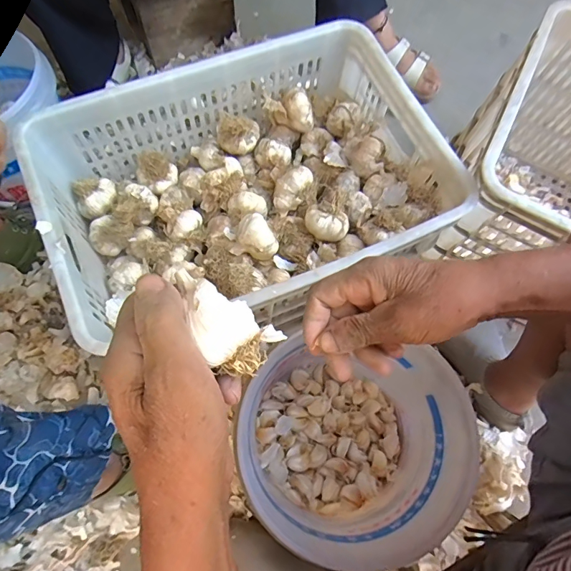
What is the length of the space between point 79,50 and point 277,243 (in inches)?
21.85

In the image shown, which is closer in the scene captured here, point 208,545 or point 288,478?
point 208,545

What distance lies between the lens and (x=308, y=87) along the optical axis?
2.321 feet

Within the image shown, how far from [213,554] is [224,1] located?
112.0 cm

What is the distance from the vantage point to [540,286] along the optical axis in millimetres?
269

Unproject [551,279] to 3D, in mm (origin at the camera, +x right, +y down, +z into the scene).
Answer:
(171, -4, 268)

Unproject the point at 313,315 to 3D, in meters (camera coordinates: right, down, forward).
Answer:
(0.021, 0.023, 0.304)

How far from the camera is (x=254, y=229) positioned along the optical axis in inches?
22.25

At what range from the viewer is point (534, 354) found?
527 millimetres

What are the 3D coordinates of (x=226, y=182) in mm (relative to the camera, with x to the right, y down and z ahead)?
(-94, -162, 650)

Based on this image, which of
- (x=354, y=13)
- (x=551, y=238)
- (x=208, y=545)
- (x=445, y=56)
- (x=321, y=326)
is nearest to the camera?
(x=208, y=545)

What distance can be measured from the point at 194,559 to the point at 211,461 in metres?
0.045

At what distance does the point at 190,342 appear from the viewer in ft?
0.657

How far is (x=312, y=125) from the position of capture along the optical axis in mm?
680

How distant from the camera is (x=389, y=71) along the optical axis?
23.91 inches

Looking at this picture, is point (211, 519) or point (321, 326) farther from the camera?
point (321, 326)

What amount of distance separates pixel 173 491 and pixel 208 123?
618mm

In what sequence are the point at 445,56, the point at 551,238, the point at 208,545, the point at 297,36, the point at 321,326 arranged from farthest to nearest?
the point at 445,56, the point at 297,36, the point at 551,238, the point at 321,326, the point at 208,545

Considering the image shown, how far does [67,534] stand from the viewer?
1.979 ft

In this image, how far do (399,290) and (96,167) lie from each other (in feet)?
1.889

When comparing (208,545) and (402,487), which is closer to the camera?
(208,545)

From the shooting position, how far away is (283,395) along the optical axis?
66.1cm

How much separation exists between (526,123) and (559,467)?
0.672 m
